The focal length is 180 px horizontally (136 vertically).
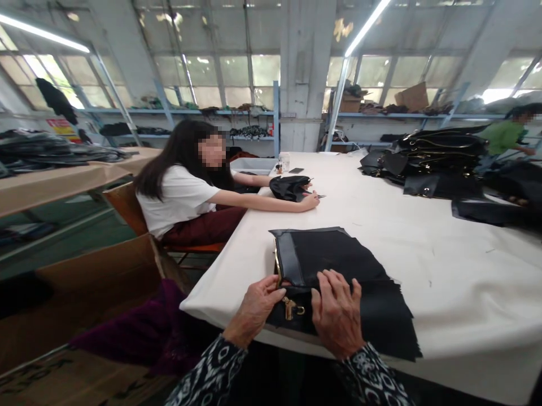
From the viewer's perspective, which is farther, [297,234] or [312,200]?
[312,200]

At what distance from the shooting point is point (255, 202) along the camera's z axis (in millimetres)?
686

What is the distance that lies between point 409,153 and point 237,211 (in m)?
1.028

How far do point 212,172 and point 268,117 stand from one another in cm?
336.8

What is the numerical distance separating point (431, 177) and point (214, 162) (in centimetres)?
111.9

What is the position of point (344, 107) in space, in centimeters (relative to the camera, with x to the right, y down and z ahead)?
(121.1, -207.4, 284.3)

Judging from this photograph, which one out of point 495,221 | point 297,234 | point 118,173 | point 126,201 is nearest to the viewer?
point 297,234

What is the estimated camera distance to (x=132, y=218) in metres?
0.913

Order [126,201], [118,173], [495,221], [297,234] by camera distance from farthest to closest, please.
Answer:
[118,173] → [126,201] → [495,221] → [297,234]

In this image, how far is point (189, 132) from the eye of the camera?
0.717 m

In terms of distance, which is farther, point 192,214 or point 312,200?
point 192,214

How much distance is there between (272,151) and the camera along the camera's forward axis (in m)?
3.508

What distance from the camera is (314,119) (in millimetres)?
3169

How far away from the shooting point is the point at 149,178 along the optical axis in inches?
28.24

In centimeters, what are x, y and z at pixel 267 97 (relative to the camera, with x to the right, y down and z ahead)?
(-4.7, -264.2, 339.8)

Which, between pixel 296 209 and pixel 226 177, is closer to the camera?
pixel 296 209

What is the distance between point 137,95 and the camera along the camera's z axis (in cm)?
335.3

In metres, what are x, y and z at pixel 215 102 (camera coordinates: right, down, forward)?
(-1.035, -2.521, 3.500)

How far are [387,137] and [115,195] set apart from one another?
4811 mm

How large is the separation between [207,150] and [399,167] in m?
1.039

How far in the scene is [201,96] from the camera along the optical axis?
11.568 ft

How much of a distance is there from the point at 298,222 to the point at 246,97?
3.957 m

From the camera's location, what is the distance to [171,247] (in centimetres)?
96.9
